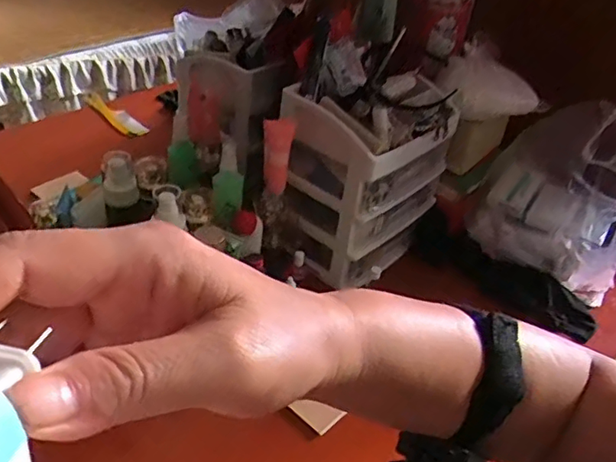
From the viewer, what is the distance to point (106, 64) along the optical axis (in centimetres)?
237.2

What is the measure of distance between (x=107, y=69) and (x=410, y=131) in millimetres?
1959

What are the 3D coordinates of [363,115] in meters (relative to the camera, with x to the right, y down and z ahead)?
(0.072, -0.150, 0.722)

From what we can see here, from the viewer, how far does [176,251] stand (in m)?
0.167

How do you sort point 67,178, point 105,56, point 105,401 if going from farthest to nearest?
1. point 105,56
2. point 67,178
3. point 105,401

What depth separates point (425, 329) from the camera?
243 millimetres

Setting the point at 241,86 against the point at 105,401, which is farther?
the point at 241,86

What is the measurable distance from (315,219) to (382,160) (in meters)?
0.145

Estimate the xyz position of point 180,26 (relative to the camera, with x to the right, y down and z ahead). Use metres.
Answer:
(-0.276, -0.444, 1.207)

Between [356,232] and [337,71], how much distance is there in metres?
0.229

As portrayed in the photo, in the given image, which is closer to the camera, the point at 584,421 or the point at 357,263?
the point at 584,421

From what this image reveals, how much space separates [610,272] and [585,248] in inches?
5.57

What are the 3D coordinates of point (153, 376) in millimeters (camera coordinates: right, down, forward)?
(-40, 37, 143)

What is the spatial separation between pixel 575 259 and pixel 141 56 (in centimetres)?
229.4

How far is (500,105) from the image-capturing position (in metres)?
1.005

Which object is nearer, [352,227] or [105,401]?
[105,401]

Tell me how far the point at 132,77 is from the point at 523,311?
2.175 m

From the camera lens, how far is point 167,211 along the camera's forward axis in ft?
2.180

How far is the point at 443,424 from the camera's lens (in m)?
0.261

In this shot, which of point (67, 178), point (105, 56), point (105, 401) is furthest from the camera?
point (105, 56)

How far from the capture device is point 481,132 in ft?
3.248

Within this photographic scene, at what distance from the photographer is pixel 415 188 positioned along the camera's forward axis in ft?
3.046

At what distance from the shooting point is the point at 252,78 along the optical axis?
2.611 feet
